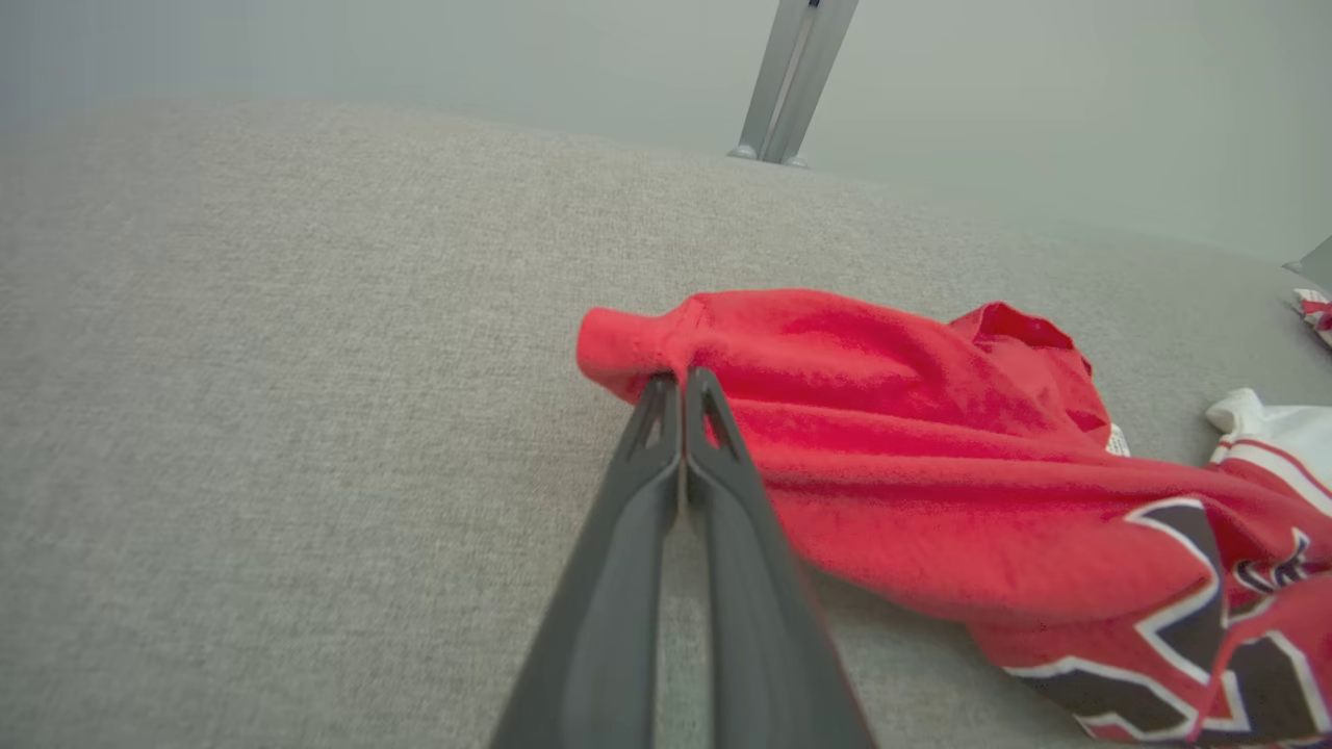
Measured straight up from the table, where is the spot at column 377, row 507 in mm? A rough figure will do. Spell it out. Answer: zero millimetres
